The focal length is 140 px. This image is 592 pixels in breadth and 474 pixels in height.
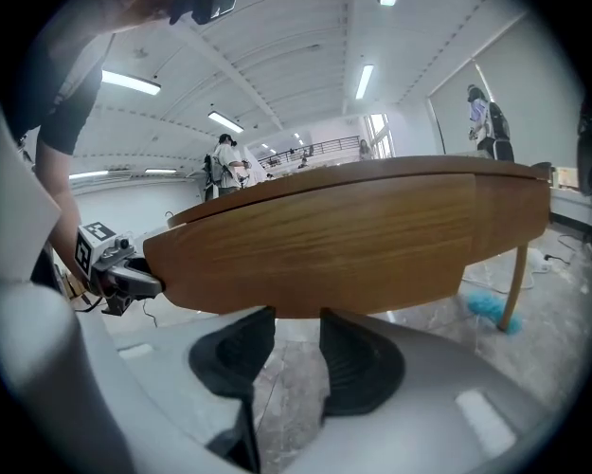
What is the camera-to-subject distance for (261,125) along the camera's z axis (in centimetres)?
355.0

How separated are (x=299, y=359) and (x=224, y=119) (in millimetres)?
3961

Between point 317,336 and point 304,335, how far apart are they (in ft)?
0.154

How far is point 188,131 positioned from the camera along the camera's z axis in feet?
8.578

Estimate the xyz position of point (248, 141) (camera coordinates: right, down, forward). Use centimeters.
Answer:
(-155.6, -314.5, 408.3)

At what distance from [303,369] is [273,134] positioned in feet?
16.825

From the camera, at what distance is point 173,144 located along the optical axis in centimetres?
291.0

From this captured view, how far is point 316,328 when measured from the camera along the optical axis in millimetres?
464

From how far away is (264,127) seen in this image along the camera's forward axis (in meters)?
3.686

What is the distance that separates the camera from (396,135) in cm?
375.7

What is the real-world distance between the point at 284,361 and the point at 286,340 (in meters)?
0.081

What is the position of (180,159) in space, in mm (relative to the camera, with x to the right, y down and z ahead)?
(-4050, -2715, 3836)

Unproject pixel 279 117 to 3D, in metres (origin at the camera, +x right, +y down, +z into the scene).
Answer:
(-0.451, -3.417, 3.362)

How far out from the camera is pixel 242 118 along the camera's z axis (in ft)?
9.920

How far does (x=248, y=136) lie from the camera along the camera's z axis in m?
4.041

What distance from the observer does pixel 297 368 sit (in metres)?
0.325
